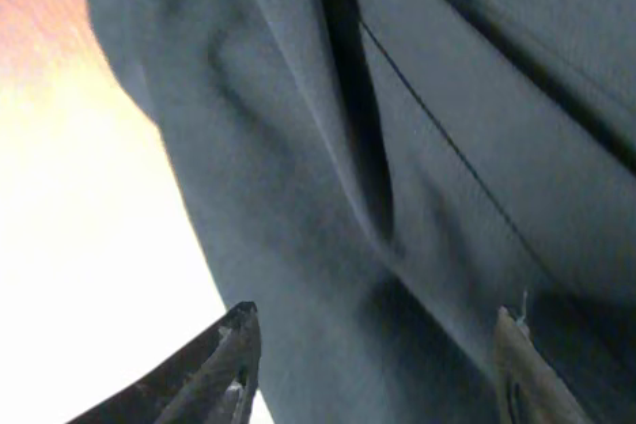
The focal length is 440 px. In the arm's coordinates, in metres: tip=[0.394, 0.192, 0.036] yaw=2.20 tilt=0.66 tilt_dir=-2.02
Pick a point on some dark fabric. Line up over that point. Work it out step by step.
Dark fabric: at (480, 118)
Spot straight below the gripper: (414, 317)
Gap right in the picture: about 0.019 m
Gap up in the picture: about 0.055 m
Picture right, in the arm's axes = (cos(yaw), sin(yaw)) = (cos(2.20), sin(2.20)) = (-0.589, 0.808)
Picture up, in the arm's axes = (-sin(yaw), cos(yaw)) = (-0.808, -0.589)
Move = gap right * picture right + gap up * picture up = 0.019 * (-0.589, 0.808) + 0.055 * (-0.808, -0.589) = (-0.056, -0.017) m
New position = tip + move = (0.394, 0.192) + (-0.056, -0.017) = (0.338, 0.175) m
Distance to move = sqrt((-0.056)^2 + (-0.017)^2) = 0.059 m
Lined up to begin with (within 0.02 m)? 0.059 >= 0.02, so no
